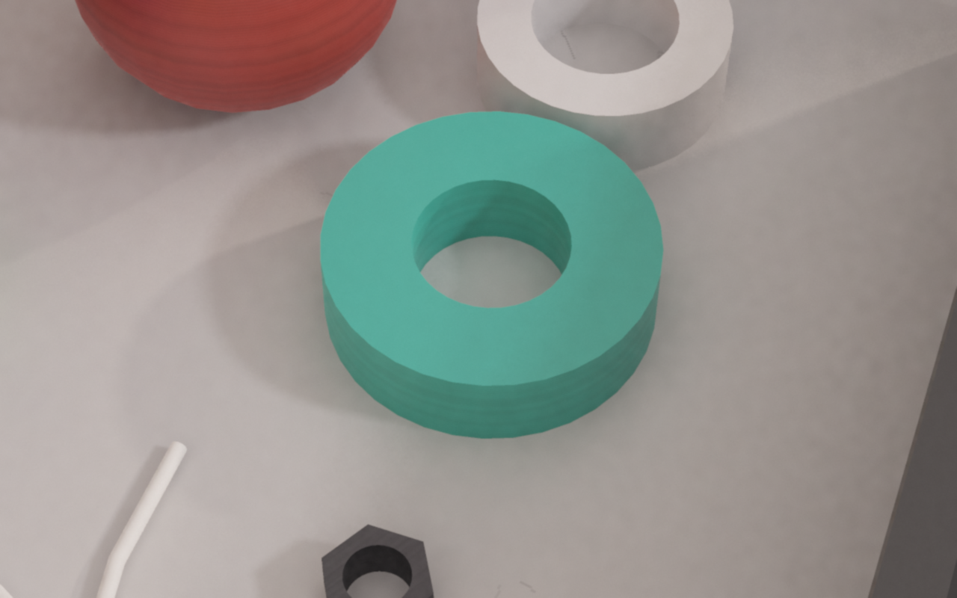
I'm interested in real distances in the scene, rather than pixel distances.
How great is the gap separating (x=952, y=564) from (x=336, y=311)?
145mm

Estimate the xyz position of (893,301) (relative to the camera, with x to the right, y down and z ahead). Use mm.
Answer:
(86, 1, 470)

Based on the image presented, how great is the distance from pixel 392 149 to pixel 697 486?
0.308 feet

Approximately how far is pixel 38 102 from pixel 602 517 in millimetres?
160

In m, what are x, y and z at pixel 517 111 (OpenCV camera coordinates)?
(0.008, -0.040, 0.484)

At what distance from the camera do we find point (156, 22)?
0.46m

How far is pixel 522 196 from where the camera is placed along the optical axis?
46.6 centimetres

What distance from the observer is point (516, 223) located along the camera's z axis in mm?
474

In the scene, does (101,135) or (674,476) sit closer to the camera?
(674,476)

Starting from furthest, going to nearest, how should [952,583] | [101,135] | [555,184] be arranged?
[101,135], [555,184], [952,583]

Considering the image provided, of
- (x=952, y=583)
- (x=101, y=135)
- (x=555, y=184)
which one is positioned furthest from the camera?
(x=101, y=135)

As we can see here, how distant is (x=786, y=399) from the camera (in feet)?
1.49

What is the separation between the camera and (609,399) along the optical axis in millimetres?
455

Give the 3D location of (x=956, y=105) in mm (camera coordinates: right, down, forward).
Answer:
(105, -42, 501)

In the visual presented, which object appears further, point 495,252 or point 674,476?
point 495,252

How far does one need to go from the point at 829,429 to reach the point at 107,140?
167mm

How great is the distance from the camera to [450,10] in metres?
0.52

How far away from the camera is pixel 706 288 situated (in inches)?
18.55

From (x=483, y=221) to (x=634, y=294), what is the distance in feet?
0.14

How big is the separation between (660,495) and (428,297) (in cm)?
6.0

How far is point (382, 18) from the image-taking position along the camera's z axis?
475mm

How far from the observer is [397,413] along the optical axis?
0.45 meters
